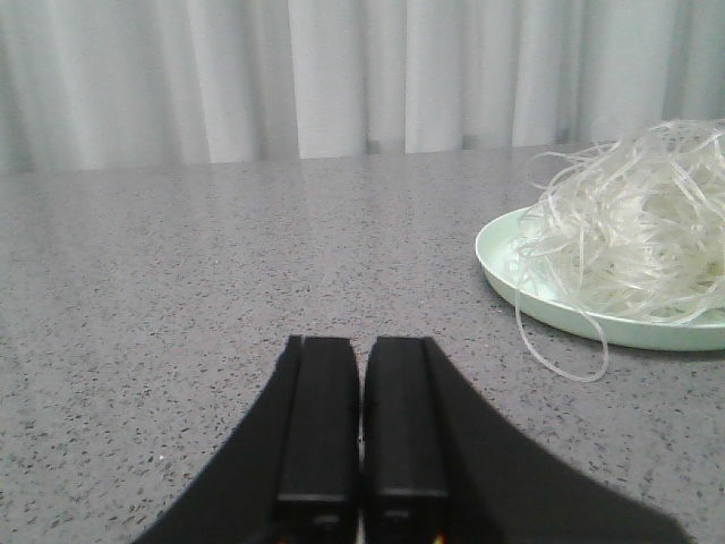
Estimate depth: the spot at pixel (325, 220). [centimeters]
48.7 centimeters.

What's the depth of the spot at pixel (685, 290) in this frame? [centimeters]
28.1 centimeters.

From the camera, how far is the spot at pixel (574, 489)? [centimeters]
6.6 centimeters.

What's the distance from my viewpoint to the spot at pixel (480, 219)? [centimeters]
46.7 centimeters.

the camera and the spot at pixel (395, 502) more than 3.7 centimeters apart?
Yes.

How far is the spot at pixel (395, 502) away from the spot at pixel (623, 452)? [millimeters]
177 millimeters.

